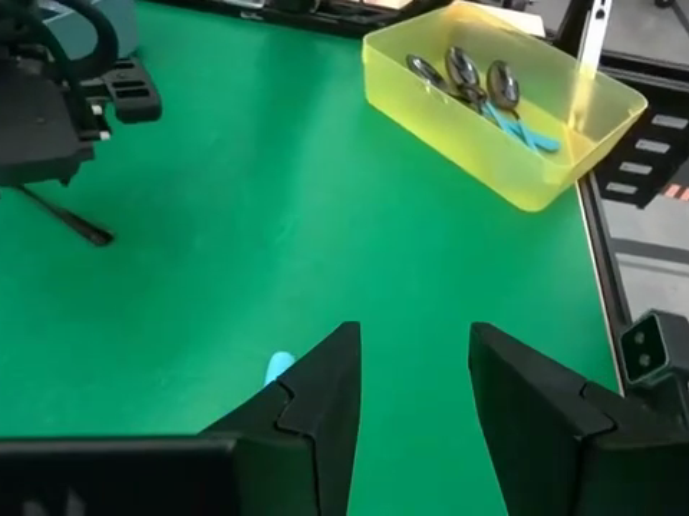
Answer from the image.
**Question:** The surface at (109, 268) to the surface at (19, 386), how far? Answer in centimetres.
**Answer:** 10 centimetres

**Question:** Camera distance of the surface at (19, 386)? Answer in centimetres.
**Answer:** 30 centimetres

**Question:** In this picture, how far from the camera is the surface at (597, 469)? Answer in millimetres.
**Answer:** 54 millimetres

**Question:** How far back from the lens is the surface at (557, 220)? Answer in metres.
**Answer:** 0.43 metres

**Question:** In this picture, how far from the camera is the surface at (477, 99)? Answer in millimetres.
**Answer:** 528 millimetres

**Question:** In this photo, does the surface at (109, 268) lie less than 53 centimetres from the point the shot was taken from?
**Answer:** yes

